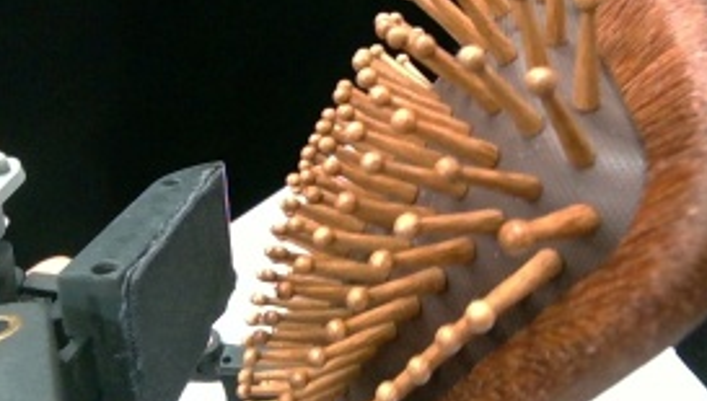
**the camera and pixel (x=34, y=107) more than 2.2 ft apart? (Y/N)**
Y

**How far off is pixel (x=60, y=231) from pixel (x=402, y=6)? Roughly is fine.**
around 3 ft

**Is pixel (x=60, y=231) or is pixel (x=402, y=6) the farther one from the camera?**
pixel (x=402, y=6)

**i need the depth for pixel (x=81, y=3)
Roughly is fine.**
around 4 ft

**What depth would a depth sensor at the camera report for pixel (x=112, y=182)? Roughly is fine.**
around 4 ft

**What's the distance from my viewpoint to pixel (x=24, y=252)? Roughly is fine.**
around 4 ft

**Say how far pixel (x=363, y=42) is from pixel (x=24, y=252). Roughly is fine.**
around 3 ft

